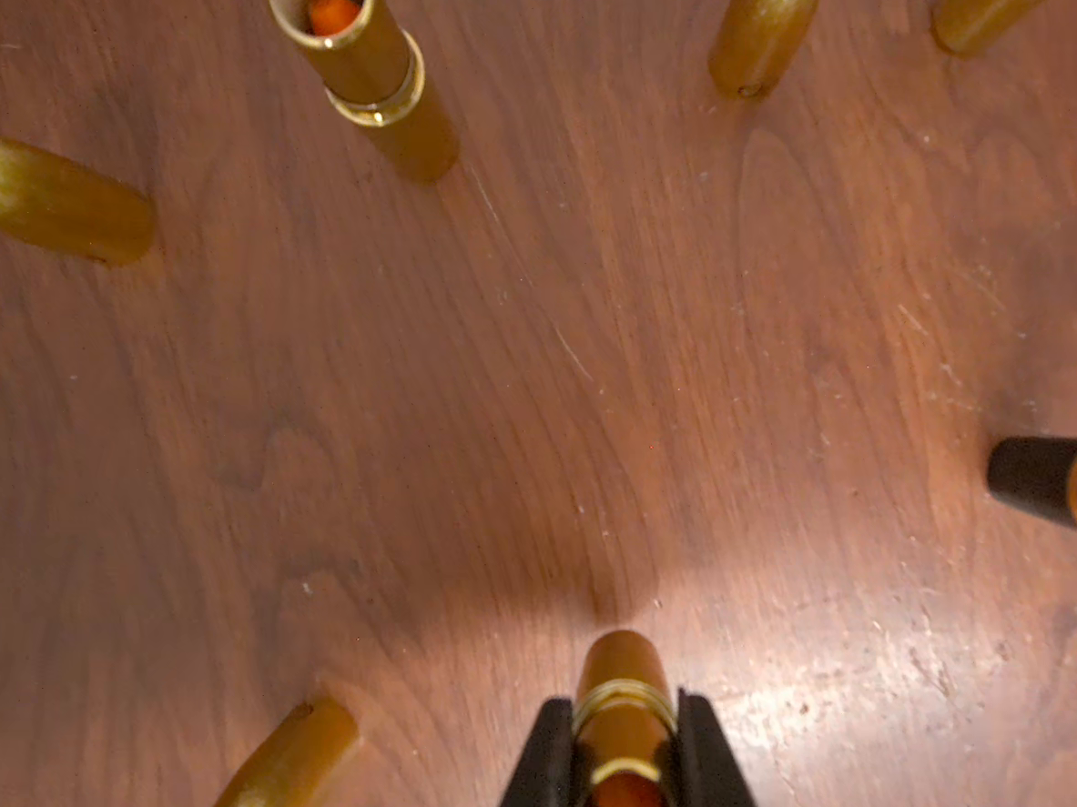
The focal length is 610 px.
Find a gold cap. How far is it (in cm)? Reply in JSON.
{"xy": [20, 188], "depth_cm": 12.1}
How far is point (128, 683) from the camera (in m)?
0.15
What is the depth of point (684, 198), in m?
0.16
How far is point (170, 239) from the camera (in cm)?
15.1
